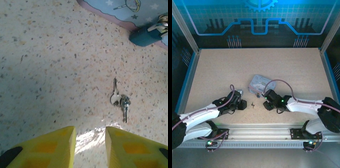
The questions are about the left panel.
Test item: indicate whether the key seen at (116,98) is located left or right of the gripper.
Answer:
I'd say right.
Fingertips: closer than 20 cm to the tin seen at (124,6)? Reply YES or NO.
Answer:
YES.
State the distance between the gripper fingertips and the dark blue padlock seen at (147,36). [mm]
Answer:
Around 115 mm to the dark blue padlock seen at (147,36).
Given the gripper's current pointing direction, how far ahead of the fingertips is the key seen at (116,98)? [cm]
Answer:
I'd say 6.0 cm.
